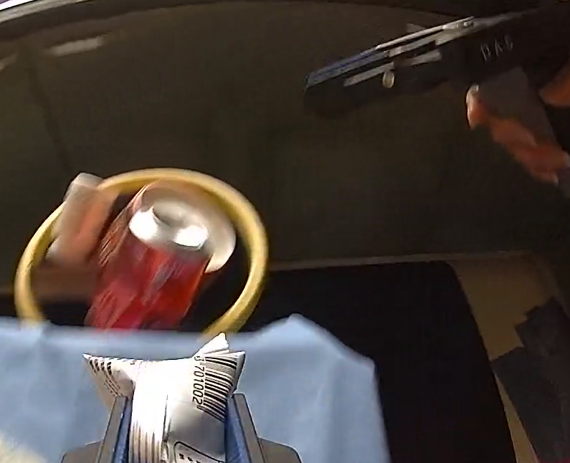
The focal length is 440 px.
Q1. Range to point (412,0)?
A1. The depth is 65.7 centimeters.

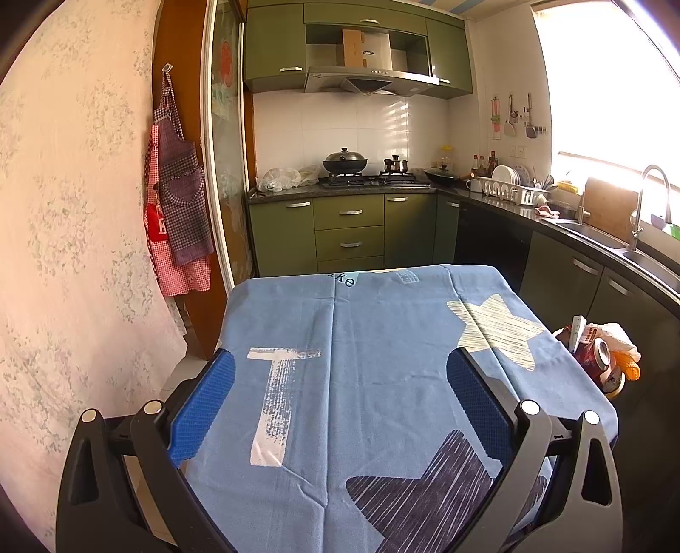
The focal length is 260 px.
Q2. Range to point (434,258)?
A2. The depth is 186.2 centimeters.

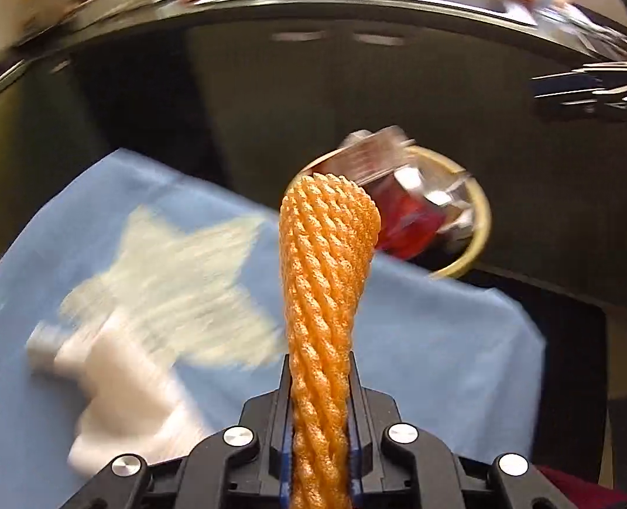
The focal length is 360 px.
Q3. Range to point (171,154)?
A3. The depth is 118.0 centimeters.

